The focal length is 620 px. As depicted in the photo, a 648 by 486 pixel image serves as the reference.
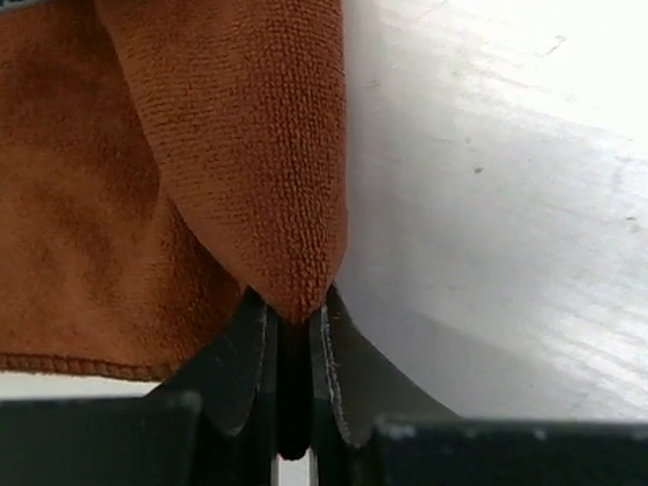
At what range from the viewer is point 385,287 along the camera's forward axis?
0.15 meters

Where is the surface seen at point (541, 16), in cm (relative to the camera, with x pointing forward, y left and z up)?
(13.5, -4.8, 5.0)

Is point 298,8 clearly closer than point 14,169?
Yes

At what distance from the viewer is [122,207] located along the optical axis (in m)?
0.16

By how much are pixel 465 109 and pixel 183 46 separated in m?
0.07

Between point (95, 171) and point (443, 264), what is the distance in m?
0.10

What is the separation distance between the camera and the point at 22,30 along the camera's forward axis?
164 mm

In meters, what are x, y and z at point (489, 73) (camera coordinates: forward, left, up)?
(0.140, -0.037, 0.038)

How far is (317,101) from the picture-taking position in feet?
0.42

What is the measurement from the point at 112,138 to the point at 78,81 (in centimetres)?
1.9

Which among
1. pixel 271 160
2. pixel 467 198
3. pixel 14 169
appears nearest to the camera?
pixel 271 160

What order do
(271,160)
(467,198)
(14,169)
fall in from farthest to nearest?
(14,169) → (467,198) → (271,160)

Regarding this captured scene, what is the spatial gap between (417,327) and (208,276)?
0.05m

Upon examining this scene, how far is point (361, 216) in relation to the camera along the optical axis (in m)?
0.15

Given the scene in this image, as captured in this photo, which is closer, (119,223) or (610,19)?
(610,19)

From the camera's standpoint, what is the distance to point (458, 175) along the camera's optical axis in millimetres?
145

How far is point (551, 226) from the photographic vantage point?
142 mm

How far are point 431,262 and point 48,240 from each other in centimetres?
10.6

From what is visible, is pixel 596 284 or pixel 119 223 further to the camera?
pixel 119 223

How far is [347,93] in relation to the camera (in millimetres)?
149

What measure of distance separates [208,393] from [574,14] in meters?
0.11

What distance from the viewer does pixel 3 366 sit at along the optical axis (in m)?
0.18

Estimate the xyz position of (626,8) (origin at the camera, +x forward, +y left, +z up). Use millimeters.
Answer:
(130, -64, 49)
